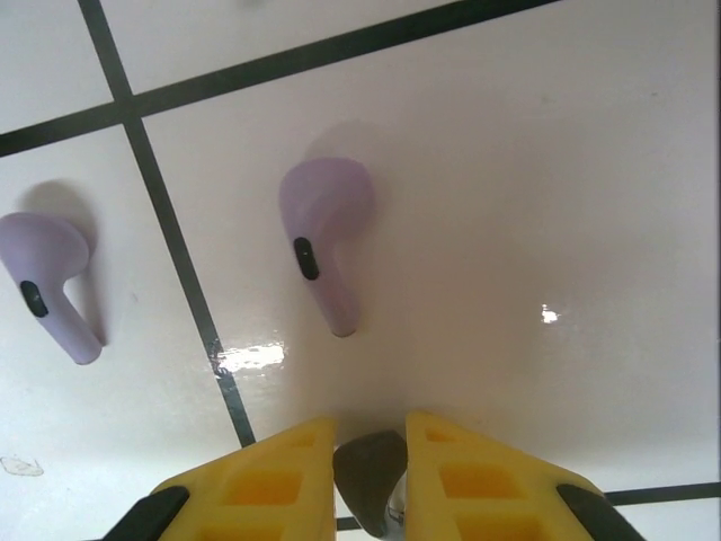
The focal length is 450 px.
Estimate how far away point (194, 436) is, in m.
0.103
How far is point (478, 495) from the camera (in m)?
0.072
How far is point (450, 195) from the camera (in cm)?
8.0
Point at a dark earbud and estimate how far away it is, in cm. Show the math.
Position in the image: (372, 479)
Endpoints: (354, 517), (378, 431)
Span in the image = √((378 − 354)² + (517 − 431)²) = 89 px
Actual span ≈ 1.9 cm
Depth = focal length × actual span / span in the image = 450 × 1.9 / 89 = 9.6 cm
